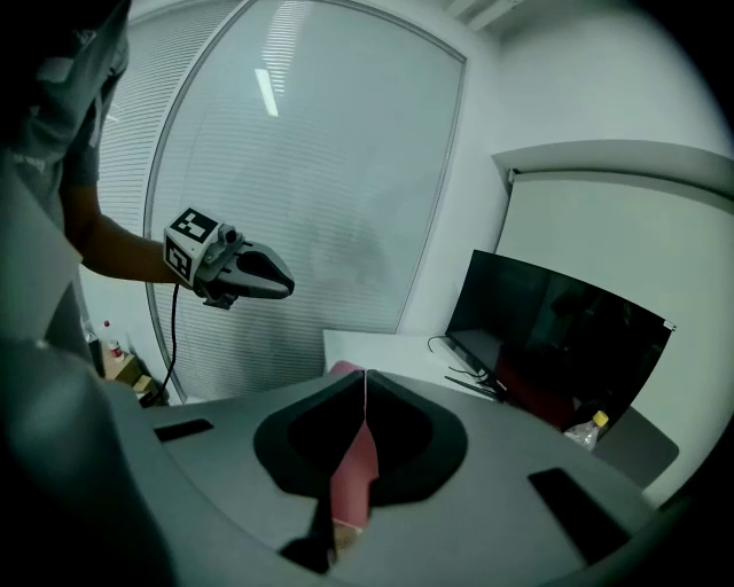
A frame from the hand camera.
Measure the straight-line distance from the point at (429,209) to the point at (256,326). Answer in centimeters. around 88 cm
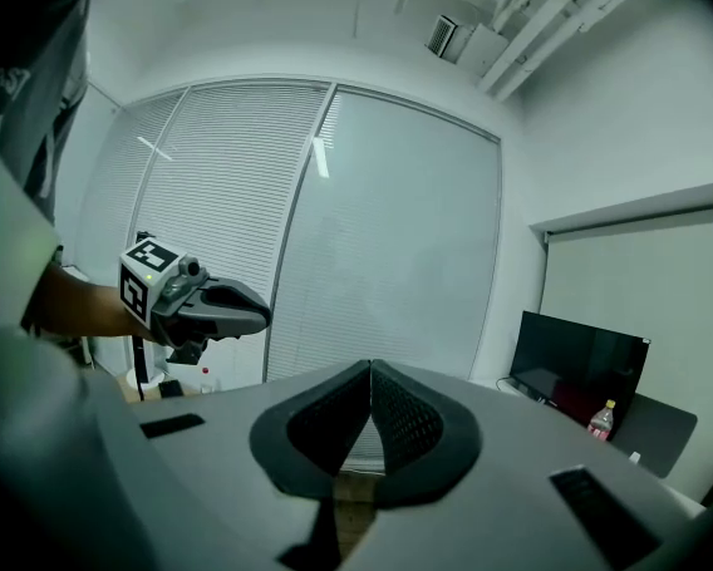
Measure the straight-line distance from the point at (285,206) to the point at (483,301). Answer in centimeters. around 120 cm
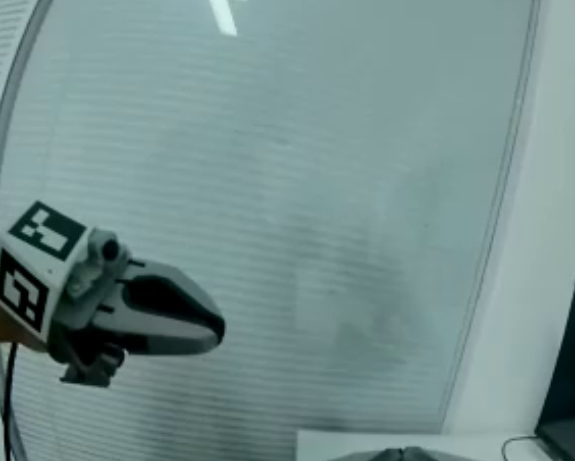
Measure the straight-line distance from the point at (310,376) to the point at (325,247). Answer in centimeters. around 28 cm
